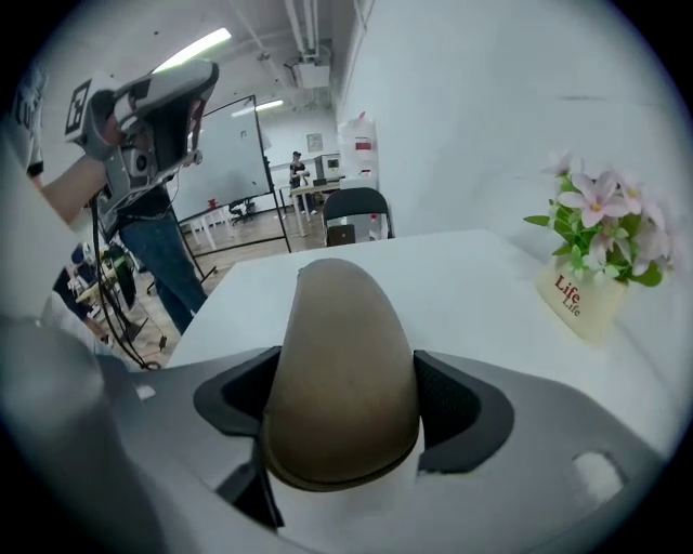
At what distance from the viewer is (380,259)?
253mm

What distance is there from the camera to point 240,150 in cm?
101.9

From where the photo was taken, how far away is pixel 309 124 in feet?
11.27

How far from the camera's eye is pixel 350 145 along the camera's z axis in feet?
3.38

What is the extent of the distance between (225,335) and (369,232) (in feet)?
3.43

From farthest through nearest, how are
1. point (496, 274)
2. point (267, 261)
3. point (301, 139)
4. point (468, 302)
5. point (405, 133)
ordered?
point (301, 139)
point (405, 133)
point (267, 261)
point (496, 274)
point (468, 302)

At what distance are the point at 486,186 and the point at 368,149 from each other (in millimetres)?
1029

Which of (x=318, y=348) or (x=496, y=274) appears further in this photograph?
(x=496, y=274)

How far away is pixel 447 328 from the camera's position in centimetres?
14.2

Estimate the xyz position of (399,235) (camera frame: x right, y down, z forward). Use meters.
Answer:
(0.306, -0.223, 0.939)

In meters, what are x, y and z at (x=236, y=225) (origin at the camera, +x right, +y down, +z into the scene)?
(-2.971, -1.264, 3.814)

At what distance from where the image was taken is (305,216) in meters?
3.31

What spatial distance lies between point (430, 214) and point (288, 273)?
590 millimetres

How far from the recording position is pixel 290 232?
276.1 cm

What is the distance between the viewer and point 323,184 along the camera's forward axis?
2.13 metres

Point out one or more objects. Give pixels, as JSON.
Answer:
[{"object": "brown glasses case", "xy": [341, 380]}, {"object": "flower pot", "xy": [582, 304]}]

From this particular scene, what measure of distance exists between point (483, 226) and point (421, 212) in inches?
13.37

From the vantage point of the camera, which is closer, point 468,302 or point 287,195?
point 468,302
